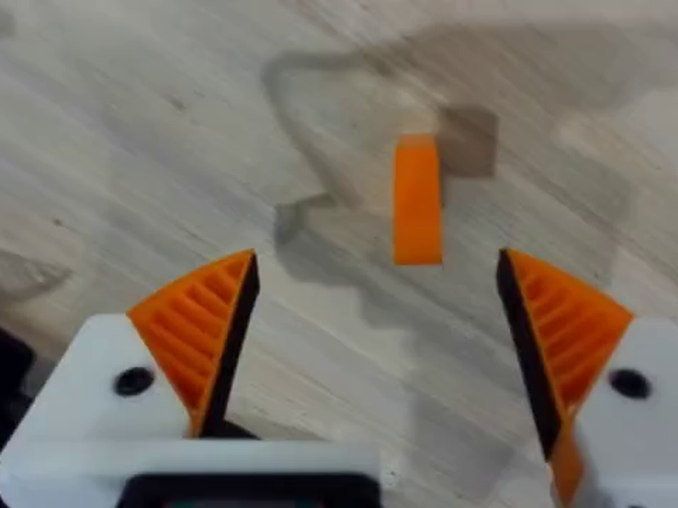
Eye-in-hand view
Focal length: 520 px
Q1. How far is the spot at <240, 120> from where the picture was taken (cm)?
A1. Around 28.3 cm

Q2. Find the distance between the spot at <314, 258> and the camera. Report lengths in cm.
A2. Around 30.6 cm

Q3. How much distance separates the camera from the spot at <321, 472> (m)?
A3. Around 0.110 m

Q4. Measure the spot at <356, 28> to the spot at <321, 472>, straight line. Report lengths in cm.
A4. Around 22.0 cm

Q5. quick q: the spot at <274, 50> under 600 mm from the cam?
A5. Yes

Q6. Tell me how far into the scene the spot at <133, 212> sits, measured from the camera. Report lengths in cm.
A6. Around 31.0 cm

